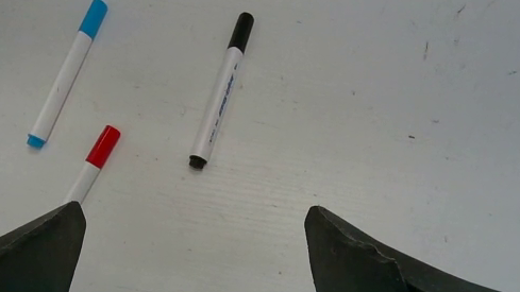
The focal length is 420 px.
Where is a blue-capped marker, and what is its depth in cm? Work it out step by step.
Pixel: (90, 24)
Edges: (33, 147), (102, 1)
Size in the image = sqrt((102 - 33)^2 + (147 - 1)^2) = 161 px
Physical size ≈ 12.3 cm
Depth = focal length * physical size / size in the image = 420 * 12.3 / 161 = 32.1 cm
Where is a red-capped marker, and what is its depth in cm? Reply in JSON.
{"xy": [96, 160], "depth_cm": 29.3}
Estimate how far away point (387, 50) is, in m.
0.310
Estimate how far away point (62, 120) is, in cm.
30.7
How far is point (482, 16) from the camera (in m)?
0.313
